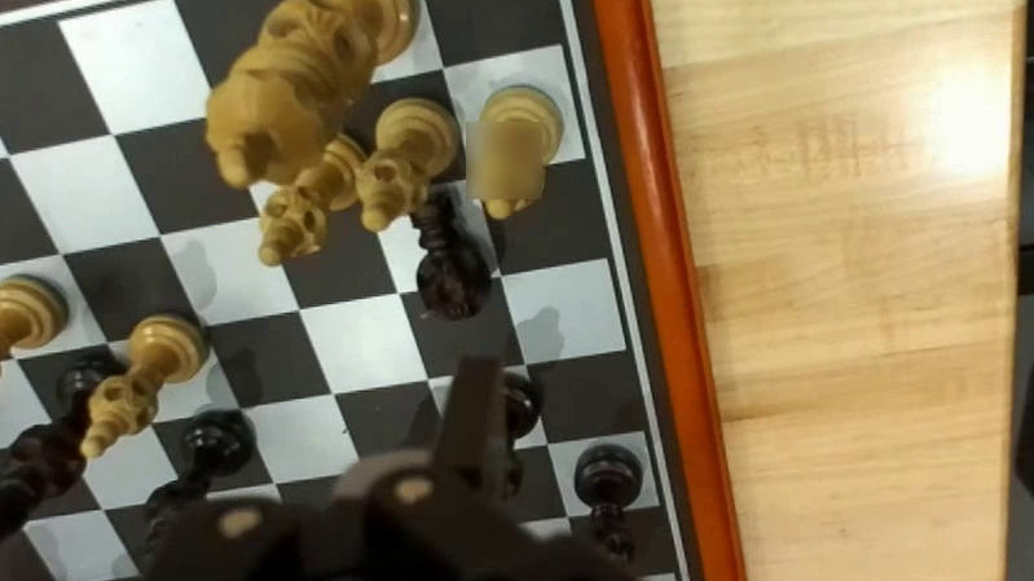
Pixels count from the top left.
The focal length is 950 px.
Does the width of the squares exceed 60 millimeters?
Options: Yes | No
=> No
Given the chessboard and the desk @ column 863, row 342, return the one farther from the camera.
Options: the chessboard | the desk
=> the desk
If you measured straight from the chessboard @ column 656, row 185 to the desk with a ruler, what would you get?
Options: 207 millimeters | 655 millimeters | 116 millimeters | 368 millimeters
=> 116 millimeters
